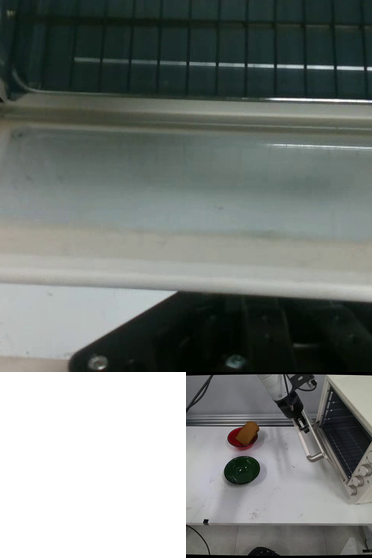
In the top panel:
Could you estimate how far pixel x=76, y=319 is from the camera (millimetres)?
363 millimetres
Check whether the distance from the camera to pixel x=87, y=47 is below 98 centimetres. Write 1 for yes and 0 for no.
1
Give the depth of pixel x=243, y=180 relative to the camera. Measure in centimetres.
39 centimetres
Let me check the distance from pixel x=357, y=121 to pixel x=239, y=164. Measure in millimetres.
99 millimetres
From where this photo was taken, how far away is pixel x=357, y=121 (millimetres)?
376 millimetres
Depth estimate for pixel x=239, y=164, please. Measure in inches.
15 inches
